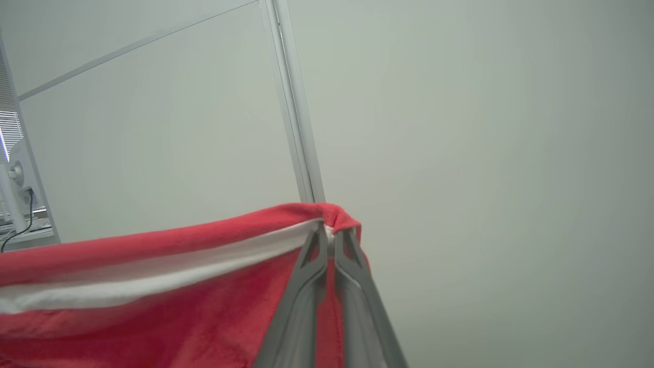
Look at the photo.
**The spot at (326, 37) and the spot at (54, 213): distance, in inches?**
About 44.3 inches apart.

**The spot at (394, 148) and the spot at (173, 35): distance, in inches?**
About 27.3 inches apart.

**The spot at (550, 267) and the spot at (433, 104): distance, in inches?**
About 19.0 inches apart.

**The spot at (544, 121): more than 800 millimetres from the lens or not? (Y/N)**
N

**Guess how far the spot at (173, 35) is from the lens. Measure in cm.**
Somewhere near 69.0 centimetres.

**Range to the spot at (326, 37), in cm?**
61.3 centimetres from the camera.

